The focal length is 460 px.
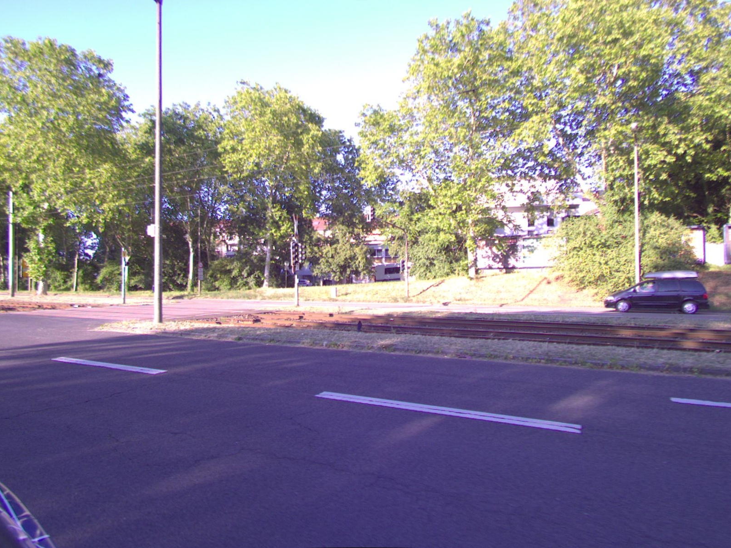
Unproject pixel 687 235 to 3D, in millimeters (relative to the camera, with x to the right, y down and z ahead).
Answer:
(20297, -2369, 28780)

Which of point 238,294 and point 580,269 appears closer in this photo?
point 580,269

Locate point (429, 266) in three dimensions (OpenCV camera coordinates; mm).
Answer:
(5967, -706, 42591)

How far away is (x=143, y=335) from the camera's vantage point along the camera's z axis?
1241 centimetres

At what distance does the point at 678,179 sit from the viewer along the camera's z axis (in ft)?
109

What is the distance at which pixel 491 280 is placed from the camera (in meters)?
36.6

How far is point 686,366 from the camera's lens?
7021 mm

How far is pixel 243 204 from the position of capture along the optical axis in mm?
59203

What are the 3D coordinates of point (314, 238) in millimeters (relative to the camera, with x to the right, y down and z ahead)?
(-5204, -3498, 46176)

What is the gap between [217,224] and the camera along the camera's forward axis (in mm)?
61086

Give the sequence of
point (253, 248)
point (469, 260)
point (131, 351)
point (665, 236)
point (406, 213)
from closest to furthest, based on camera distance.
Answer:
point (131, 351) → point (665, 236) → point (469, 260) → point (406, 213) → point (253, 248)

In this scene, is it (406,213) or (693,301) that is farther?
(406,213)

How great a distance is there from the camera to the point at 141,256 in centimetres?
7408

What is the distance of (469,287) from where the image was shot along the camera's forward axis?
3518 cm

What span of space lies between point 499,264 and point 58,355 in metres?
36.6

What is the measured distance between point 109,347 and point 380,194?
38882 millimetres

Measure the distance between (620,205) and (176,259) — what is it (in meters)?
50.4

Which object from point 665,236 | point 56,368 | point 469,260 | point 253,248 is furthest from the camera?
point 253,248

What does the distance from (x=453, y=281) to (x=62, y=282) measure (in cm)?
6044

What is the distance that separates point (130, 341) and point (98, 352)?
1.64m

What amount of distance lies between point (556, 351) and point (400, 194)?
41.5 m

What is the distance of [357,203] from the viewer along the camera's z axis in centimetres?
5167

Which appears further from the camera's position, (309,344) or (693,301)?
(693,301)
